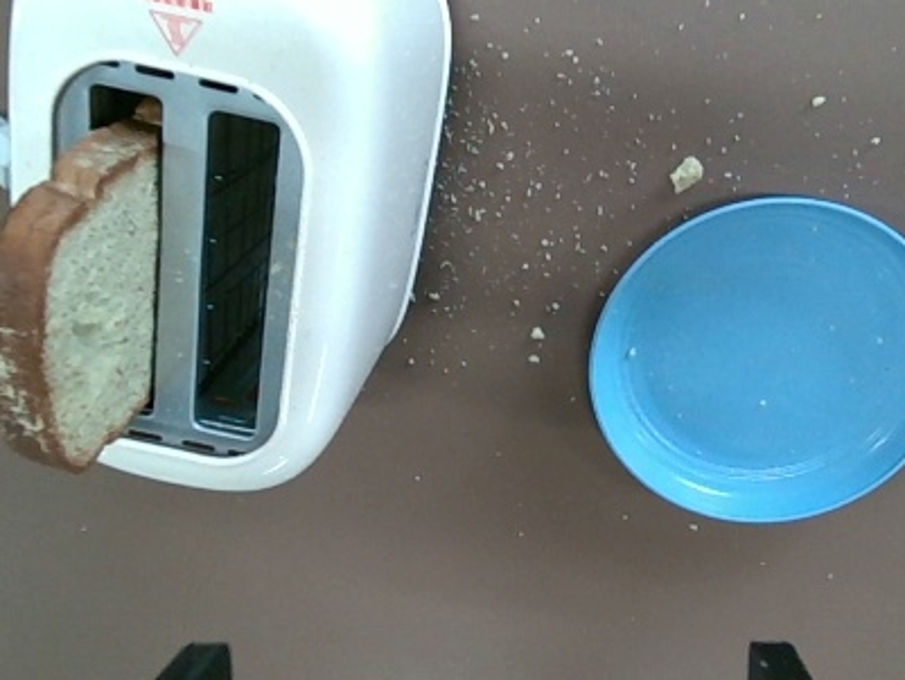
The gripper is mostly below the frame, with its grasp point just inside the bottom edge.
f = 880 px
What side-to-side motion aligns the claw with the blue plate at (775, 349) (centimeters)? -> 13.7 centimeters right
50 centimeters forward along the gripper axis — would that still leave it short of the blue plate? -> No
quick one: wrist camera frame, up or down for the fingers to point at the toaster -> Up
What vertical offset, in the gripper frame, lies between the blue plate and the gripper's approach axis (centimeters)? -> 2.3 centimeters up
Need to know: does aligning with the toaster require a leftward move of the jaws? -> Yes
how much further does the gripper need to advance to be level with the toaster
Report lengths in centimeters. -> 13.2 centimeters
